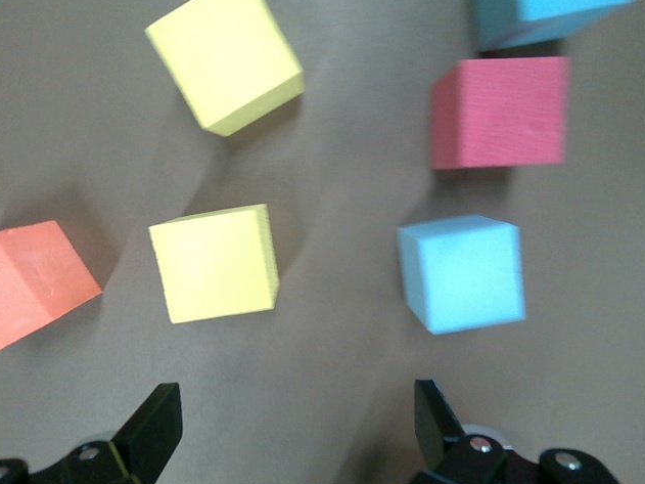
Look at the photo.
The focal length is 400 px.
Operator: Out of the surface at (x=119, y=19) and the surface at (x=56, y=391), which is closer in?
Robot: surface at (x=119, y=19)
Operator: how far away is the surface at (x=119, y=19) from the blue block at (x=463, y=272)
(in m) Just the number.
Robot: 0.279
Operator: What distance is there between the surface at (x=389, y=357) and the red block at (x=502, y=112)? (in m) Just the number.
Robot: 0.191
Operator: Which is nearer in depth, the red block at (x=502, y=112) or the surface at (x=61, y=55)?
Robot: red block at (x=502, y=112)
